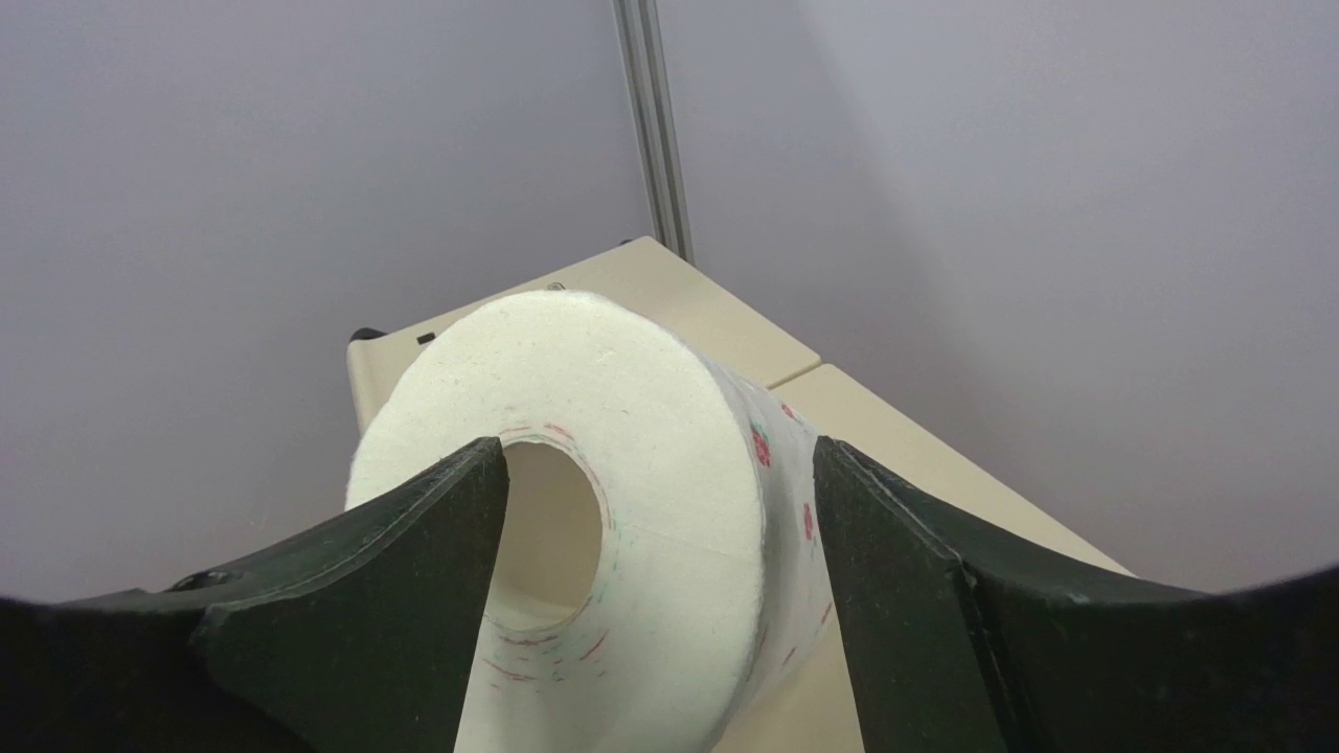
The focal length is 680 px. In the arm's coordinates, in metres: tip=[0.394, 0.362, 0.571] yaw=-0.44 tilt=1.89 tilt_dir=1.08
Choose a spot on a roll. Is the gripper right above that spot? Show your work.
Roll: pixel (657, 610)
Spot straight below the gripper: (657, 451)
Gap right in the picture ~ -0.003 m
Gap up in the picture ~ -0.029 m
Picture right, in the arm's axes = (cos(yaw), sin(yaw)) = (cos(-0.44), sin(-0.44)) = (0.905, -0.426)
Picture up, in the arm's axes = (-sin(yaw), cos(yaw)) = (0.426, 0.905)
Move = gap right * picture right + gap up * picture up = -0.003 * (0.905, -0.426) + (-0.029) * (0.426, 0.905) = (-0.015, -0.025) m
Target = tip + move = (0.394, 0.362) + (-0.015, -0.025) = (0.379, 0.337) m
Distance to move = sqrt((-0.015)**2 + (-0.025)**2) = 0.029 m
Lined up (within 0.02 m)? 0.029 >= 0.02, so no
